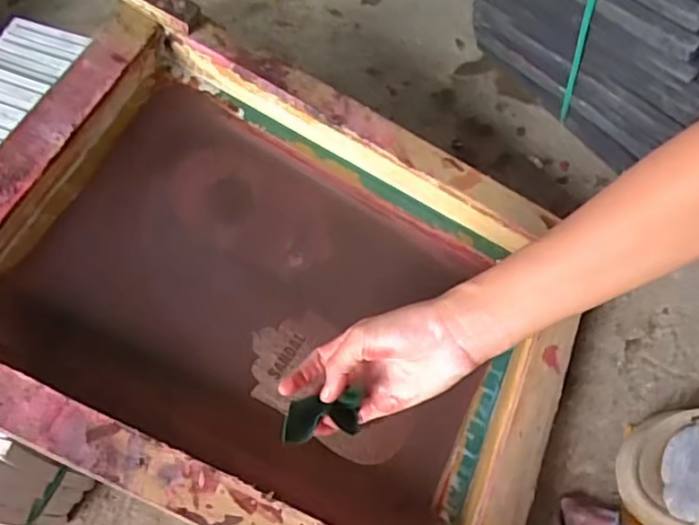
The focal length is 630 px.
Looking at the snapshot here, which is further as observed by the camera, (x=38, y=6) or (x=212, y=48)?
(x=38, y=6)

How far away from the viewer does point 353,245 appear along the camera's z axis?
22.64 inches

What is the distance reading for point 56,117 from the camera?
1.578ft

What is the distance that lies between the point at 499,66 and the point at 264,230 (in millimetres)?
383

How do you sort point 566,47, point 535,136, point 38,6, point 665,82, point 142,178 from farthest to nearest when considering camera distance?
point 38,6 > point 535,136 > point 566,47 > point 665,82 > point 142,178

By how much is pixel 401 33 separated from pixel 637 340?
483 millimetres

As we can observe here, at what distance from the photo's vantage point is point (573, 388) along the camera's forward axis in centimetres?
56.4

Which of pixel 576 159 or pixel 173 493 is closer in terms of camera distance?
pixel 173 493

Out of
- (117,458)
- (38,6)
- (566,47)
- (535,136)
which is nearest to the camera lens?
(117,458)

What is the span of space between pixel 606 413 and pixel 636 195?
27.0 cm

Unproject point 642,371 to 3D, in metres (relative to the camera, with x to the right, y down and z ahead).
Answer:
(0.265, 0.099, 0.568)

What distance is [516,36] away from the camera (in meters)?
0.694

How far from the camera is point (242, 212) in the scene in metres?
0.552

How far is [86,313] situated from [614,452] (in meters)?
0.450

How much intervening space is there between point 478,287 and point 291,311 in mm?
197

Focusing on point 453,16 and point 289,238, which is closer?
point 289,238

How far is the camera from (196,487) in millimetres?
406

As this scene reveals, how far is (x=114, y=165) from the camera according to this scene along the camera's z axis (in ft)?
1.676

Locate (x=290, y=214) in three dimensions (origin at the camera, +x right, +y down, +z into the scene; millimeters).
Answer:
(-52, -42, 564)

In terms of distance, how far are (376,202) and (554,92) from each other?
10.69 inches

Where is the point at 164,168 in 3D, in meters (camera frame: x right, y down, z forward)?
(-0.154, -0.077, 0.529)

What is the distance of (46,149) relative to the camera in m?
0.471

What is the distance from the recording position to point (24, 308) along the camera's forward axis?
1.525 feet
